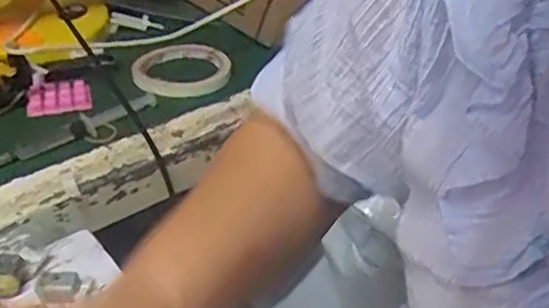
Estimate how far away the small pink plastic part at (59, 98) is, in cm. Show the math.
Opposite edges: (27, 101), (91, 94)
True size ≈ 6.2 cm
Size in the image = √((91 − 27)² + (101 − 94)²) = 64 px
Focal length ≈ 640 px
Distance = focal length × true size ÷ size in the image = 640 × 6.2 ÷ 64 = 62.0 cm
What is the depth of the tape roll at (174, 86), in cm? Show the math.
Opposite edges: (130, 70), (231, 70)
True size ≈ 10.4 cm
Size in the image = 231 − 130 = 101 px
Distance = focal length × true size ÷ size in the image = 640 × 10.4 ÷ 101 = 65.9 cm
